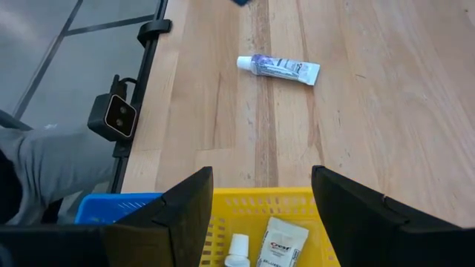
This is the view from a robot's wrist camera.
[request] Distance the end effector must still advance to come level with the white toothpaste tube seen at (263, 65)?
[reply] 20.8 centimeters.
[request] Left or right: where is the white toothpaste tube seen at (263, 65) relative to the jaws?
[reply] Right.
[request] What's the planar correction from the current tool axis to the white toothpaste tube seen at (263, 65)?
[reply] Right 1.9 centimeters, up 3.2 centimeters.
